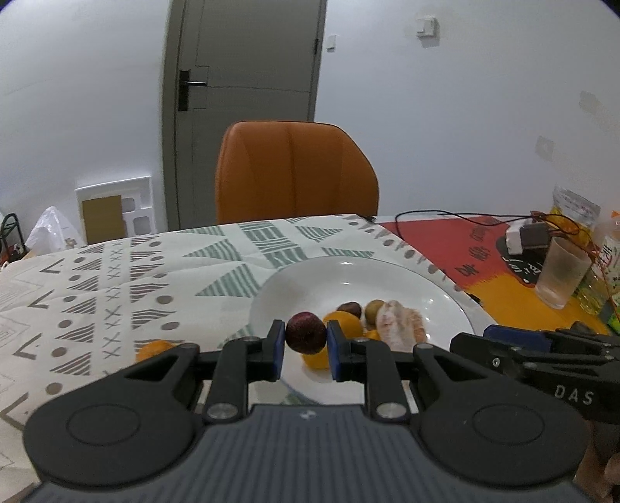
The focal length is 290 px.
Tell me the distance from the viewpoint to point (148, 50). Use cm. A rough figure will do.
I'd estimate 100 centimetres.
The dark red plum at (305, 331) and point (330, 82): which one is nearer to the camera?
It's the dark red plum at (305, 331).
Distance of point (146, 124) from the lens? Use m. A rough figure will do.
1.21 metres from the camera.
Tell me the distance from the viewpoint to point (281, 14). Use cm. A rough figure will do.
It's 118 centimetres away.
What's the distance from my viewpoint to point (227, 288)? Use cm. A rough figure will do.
Roughly 31 centimetres from the viewpoint.
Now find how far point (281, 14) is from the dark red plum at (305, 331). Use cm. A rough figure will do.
~177 centimetres
